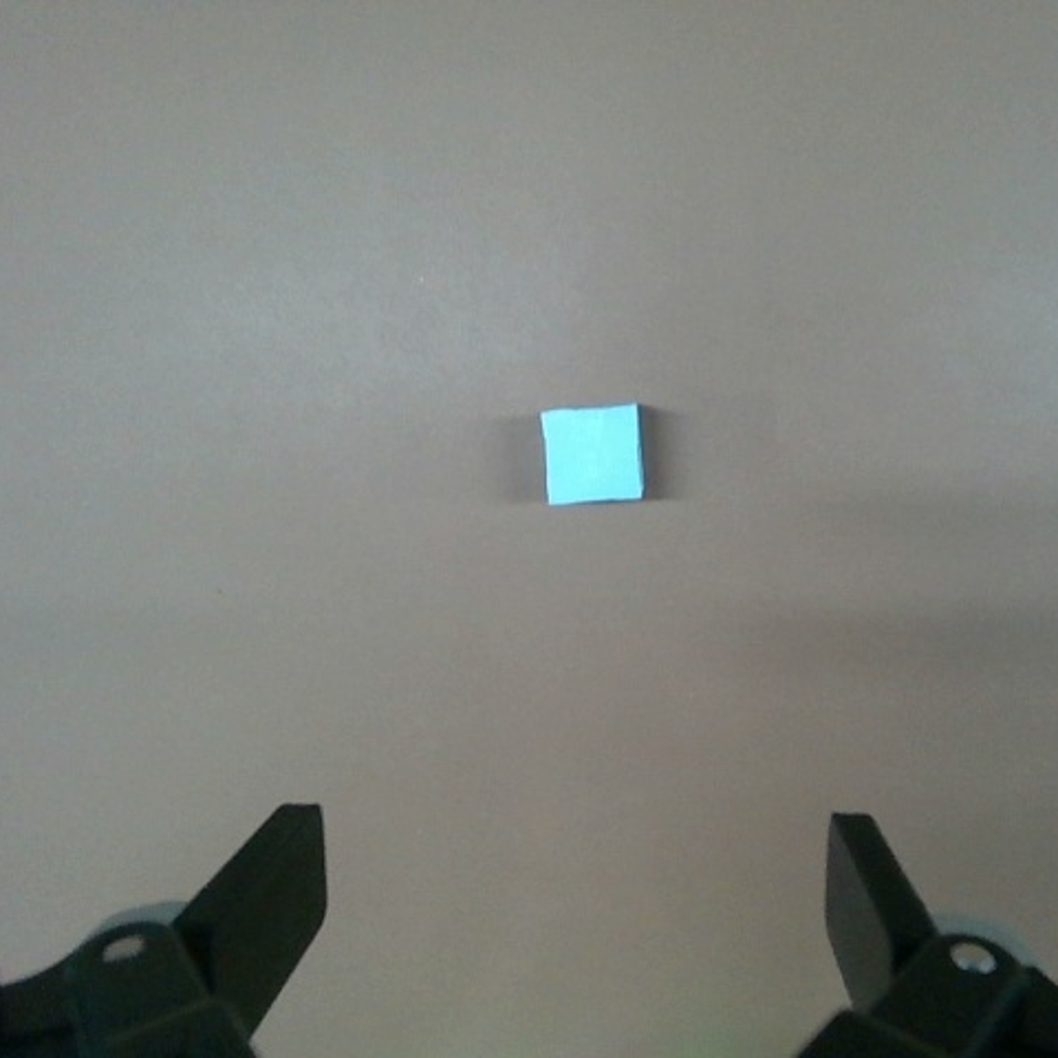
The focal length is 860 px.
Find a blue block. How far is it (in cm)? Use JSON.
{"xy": [591, 441], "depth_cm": 54.3}
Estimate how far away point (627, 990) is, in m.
0.65
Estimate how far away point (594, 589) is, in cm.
61.1
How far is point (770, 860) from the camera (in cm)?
63.2
